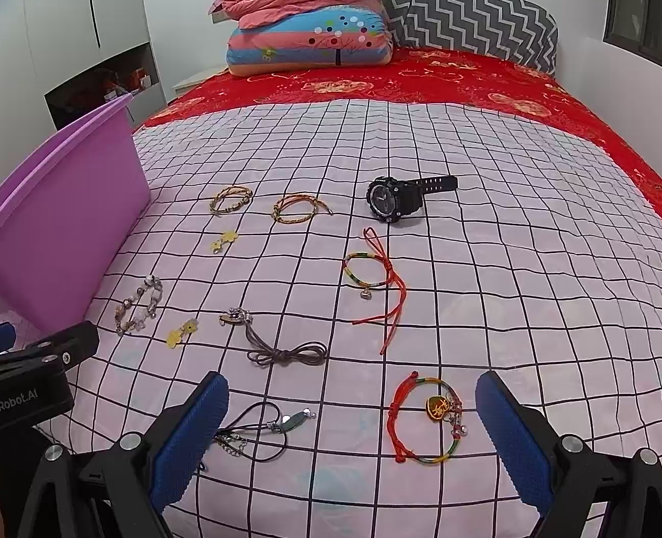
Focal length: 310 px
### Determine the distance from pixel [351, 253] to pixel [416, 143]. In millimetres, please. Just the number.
307

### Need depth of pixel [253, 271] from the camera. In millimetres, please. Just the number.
331

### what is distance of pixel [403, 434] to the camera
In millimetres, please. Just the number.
206

